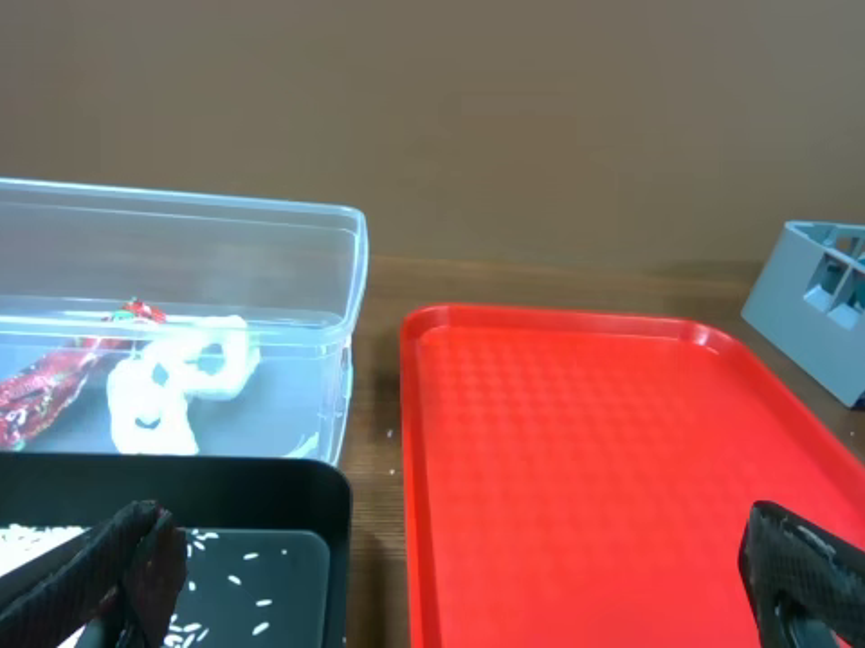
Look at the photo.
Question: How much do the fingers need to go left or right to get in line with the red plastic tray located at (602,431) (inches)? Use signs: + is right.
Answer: +3.8

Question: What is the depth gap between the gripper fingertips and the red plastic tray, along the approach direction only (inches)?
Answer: 10.1

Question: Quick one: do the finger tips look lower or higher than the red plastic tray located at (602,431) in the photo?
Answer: lower

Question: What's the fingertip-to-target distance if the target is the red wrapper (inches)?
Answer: 13.1

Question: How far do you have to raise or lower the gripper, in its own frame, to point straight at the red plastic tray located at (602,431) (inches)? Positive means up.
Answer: -6.6

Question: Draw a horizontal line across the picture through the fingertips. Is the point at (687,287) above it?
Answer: yes

